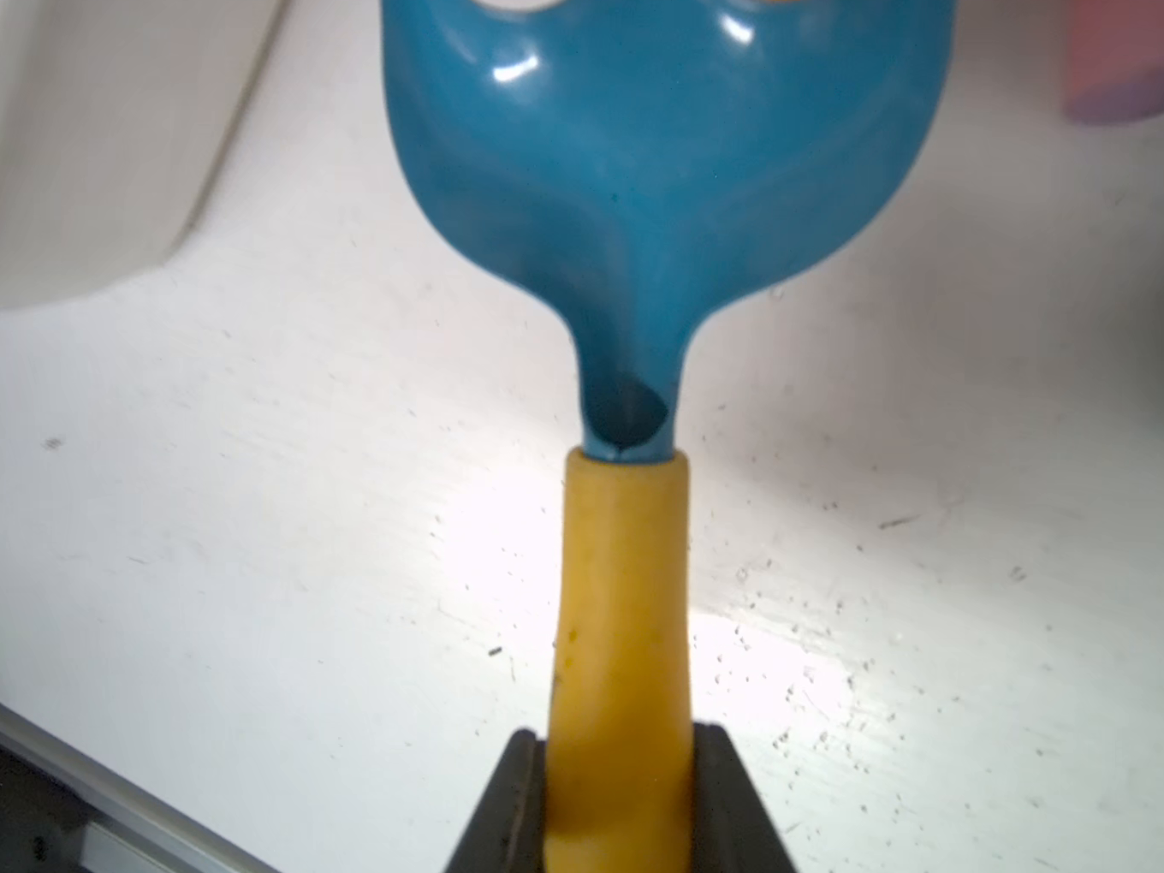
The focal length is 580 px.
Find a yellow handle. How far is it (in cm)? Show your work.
Position in the image: (622, 719)
Edges: (552, 697), (689, 700)
Size in pixels = sqrt((689 - 552)**2 + (700 - 697)**2) = 137 px
Actual size ~ 1.9 cm
Distance = focal length * actual size / size in pixels = 580 * 1.9 / 137 = 8.0 cm
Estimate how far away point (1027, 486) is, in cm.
15.1
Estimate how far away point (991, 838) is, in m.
0.164
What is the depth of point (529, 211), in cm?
7.9
